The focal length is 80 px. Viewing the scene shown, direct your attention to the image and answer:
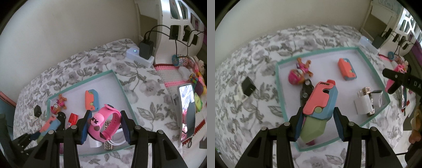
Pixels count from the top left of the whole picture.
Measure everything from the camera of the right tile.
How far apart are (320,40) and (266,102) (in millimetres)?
284

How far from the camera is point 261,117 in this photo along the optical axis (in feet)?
0.541

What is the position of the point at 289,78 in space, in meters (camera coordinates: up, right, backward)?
(0.023, -0.065, -0.173)

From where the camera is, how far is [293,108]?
18.0cm

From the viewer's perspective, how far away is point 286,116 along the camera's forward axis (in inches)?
5.99

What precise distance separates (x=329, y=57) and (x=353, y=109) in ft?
0.571

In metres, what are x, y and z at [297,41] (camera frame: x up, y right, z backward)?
(0.181, -0.080, -0.255)

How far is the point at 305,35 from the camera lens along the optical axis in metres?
0.290

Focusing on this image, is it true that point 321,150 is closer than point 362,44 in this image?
Yes

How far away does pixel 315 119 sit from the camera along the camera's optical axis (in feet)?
0.330

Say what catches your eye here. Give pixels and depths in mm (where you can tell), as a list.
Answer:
- white charger (362, 104): 158 mm
- black plug cube (248, 86)
- patterned lighter (371, 102)
- teal-rimmed white tray (367, 60): 229 mm
- smaller coral-and-blue toy (347, 70): 205 mm

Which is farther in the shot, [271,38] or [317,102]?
[271,38]

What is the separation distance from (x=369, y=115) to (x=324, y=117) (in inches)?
6.04

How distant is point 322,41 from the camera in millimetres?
269

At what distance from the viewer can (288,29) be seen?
12.48 inches

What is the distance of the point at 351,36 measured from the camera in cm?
32.3

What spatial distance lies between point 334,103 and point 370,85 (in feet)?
0.575

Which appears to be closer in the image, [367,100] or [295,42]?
[367,100]
